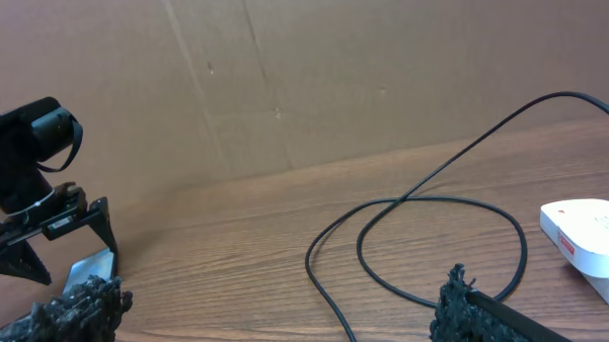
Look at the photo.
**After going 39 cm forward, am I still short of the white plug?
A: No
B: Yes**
A

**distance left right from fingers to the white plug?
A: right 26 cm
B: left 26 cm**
A

